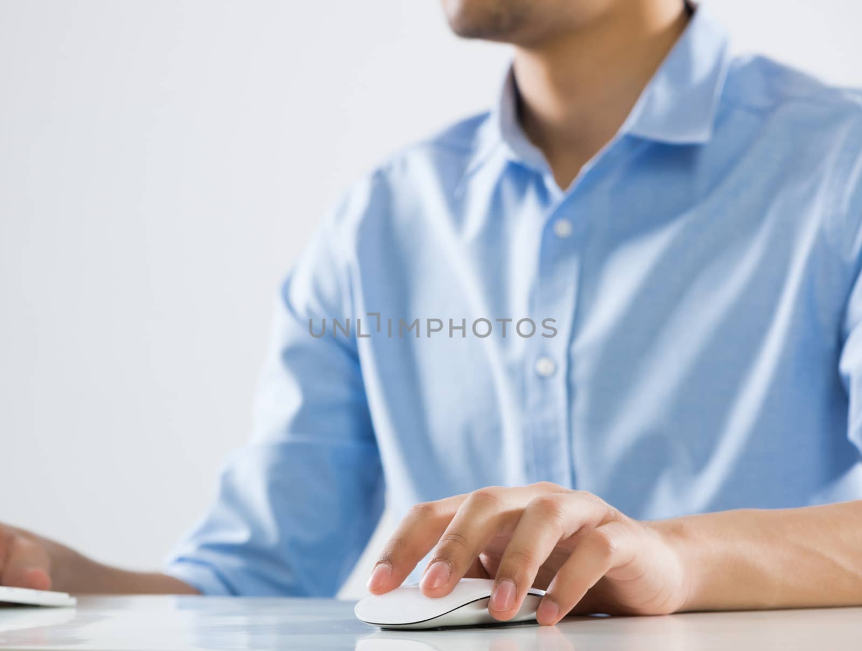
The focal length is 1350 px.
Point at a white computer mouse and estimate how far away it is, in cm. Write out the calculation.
Position in the image: (439, 608)
Edge pixels: (353, 611), (538, 603)
Span in the image = sqrt((538 - 353)**2 + (611 - 603)**2) = 185 px
Real span ~ 10.3 cm
Distance = focal length * real span / span in the image = 1350 * 10.3 / 185 = 75.2 cm
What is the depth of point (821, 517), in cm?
91.6
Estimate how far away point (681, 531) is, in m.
0.860
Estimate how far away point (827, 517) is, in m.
0.917
